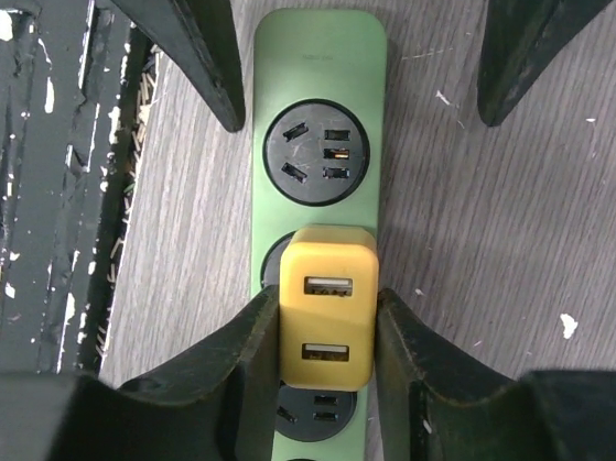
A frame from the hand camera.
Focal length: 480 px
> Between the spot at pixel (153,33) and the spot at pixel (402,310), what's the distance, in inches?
3.5 inches
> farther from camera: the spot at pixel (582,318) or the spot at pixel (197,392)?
the spot at pixel (582,318)
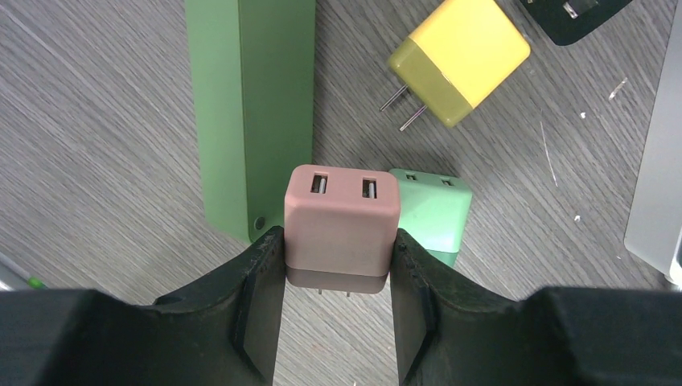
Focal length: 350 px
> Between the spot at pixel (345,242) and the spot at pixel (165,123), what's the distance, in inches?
5.1 inches
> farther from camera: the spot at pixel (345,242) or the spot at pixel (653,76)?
the spot at pixel (653,76)
